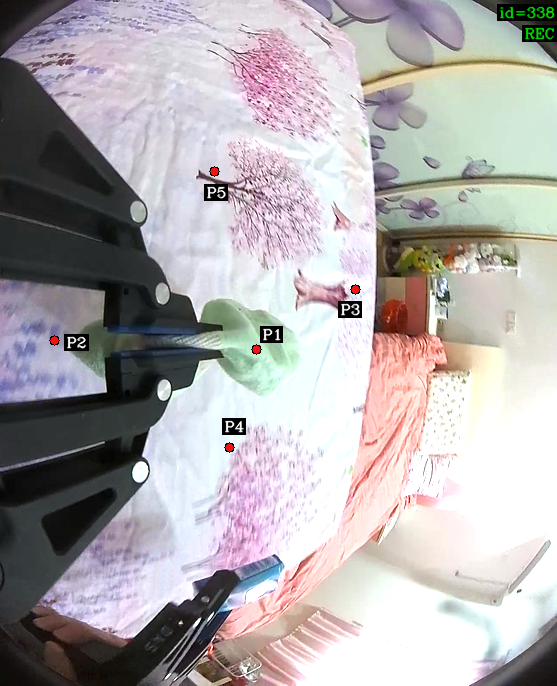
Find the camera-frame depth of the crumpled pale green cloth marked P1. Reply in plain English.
I'd say 0.123 metres.
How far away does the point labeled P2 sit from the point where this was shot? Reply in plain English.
0.113 metres or so.
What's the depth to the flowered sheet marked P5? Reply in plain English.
It's about 0.170 metres away.
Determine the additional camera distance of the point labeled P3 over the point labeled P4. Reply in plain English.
The gap is 0.114 metres.
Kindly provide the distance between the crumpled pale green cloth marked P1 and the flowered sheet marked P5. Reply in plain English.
Best guess: 0.149 metres.
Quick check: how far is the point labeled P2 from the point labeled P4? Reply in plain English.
I'd say 0.162 metres.
